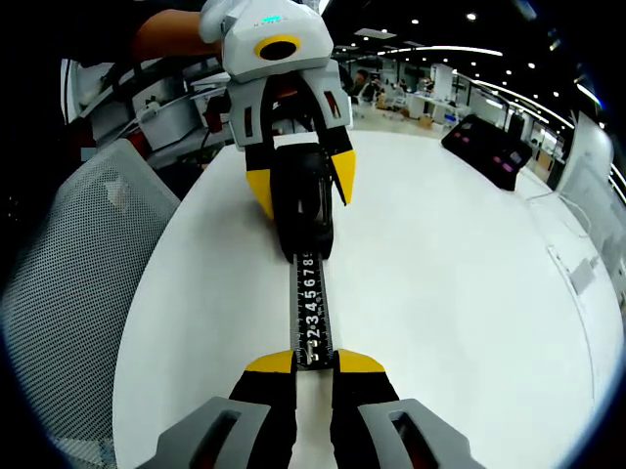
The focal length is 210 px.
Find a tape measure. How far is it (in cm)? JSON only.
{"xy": [311, 339], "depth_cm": 12.2}
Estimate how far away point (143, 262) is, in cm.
21.5
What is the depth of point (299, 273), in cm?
15.9
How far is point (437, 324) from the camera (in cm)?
12.7
